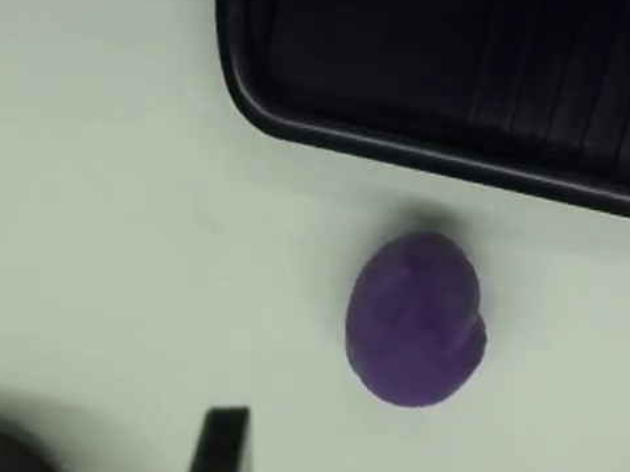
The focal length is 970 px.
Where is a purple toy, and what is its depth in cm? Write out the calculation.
Position in the image: (411, 323)
Endpoints: (401, 237), (426, 405)
Apparent size = √((426 - 401)² + (405 - 237)²) = 170 px
Real size ≈ 8.3 cm
Distance = focal length × real size / apparent size = 970 × 8.3 / 170 = 47.4 cm
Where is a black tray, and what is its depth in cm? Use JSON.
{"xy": [510, 9], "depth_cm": 45.6}
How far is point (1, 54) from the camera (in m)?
0.506
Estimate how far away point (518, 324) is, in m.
0.509
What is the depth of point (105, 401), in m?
0.559
